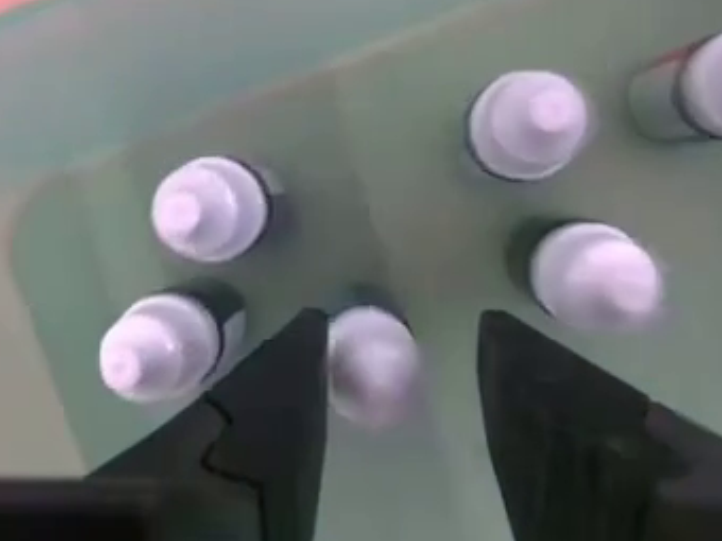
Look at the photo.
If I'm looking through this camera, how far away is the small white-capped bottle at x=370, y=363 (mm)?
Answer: 108
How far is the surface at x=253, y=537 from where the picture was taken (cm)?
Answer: 6.6
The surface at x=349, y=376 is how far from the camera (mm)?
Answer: 109
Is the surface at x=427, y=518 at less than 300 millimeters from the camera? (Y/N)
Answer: Y
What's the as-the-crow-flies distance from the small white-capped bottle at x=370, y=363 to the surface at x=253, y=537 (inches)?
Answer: 1.8
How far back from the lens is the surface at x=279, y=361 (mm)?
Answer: 88
